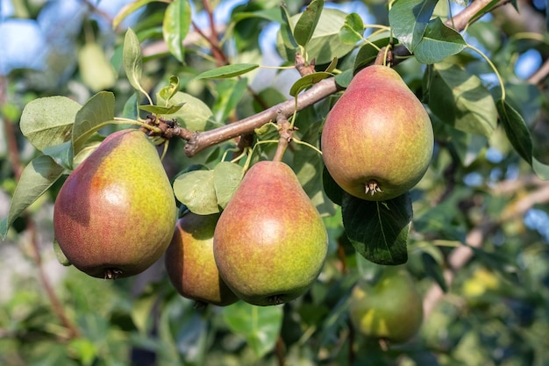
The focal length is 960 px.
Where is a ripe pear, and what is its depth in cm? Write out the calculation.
Position in the image: (117, 209)
Edge pixels: (96, 276), (138, 130)
Apparent size = √((138 - 96)² + (276 - 130)²) = 152 px
True size ≈ 9.2 cm
Depth = focal length × true size / apparent size = 960 × 9.2 / 152 = 58.1 cm
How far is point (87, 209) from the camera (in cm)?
57.6
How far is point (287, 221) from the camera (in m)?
0.570
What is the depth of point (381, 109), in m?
0.567
